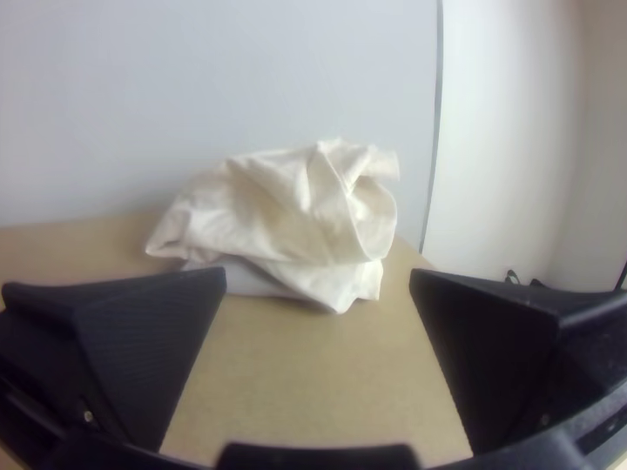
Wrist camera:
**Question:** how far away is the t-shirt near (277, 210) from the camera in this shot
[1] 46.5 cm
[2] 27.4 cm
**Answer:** 2

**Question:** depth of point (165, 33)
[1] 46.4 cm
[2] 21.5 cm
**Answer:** 1

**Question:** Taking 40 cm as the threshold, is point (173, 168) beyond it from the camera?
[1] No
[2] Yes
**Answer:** 2

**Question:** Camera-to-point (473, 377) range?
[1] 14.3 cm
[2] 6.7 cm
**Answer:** 2

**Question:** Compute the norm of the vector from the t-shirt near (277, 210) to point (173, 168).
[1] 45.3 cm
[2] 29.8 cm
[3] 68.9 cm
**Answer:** 1

